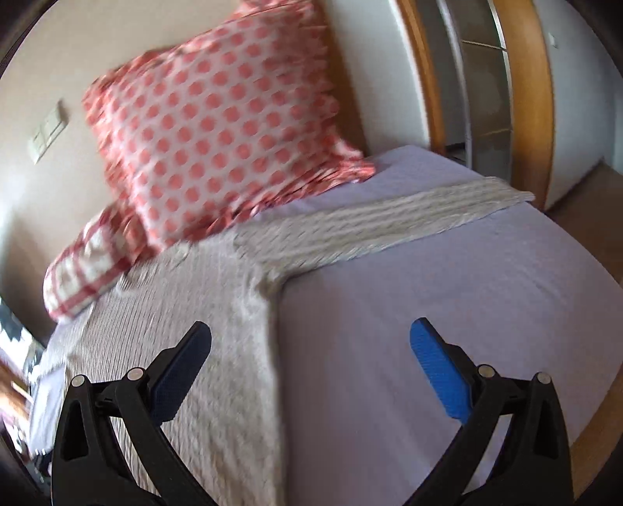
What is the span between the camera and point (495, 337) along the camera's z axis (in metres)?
0.143

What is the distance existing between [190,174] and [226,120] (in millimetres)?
110

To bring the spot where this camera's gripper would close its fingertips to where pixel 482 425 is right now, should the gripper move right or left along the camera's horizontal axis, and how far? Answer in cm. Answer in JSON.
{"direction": "right", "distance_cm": 4.2}

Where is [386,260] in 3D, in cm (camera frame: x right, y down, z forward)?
(7.9, 0.7, 24.7)

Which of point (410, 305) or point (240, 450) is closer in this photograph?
point (240, 450)

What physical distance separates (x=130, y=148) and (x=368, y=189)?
43.4cm

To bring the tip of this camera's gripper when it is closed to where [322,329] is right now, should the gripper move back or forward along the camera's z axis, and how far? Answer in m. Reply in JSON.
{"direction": "forward", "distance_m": 0.078}

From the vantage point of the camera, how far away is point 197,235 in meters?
0.417

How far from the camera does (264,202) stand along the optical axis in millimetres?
431

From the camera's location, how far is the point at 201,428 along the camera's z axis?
0.148 meters

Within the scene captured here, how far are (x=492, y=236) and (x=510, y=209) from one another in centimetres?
7.7

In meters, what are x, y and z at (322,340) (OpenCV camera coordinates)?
(0.009, 0.074, 0.198)

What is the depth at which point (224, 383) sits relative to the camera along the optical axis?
0.589 feet

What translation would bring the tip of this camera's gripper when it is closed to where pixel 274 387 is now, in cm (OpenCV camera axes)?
(-3.0, 6.6, 3.4)

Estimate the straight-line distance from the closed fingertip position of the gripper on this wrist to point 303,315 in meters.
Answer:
0.100

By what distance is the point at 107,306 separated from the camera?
1.167 feet

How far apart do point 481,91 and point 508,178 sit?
23.78 inches

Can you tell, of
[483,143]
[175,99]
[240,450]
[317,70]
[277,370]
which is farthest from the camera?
[483,143]

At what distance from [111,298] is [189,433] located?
15.62 inches

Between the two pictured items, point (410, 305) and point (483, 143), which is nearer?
point (410, 305)

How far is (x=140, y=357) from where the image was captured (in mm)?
229

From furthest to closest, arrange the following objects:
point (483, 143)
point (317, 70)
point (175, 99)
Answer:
point (483, 143), point (317, 70), point (175, 99)

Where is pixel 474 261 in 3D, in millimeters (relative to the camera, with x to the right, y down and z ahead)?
(167, 7, 207)

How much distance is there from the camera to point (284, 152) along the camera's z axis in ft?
1.289

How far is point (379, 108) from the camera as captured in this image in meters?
0.479

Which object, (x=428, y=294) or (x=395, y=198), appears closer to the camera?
(x=428, y=294)

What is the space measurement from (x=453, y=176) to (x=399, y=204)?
0.130m
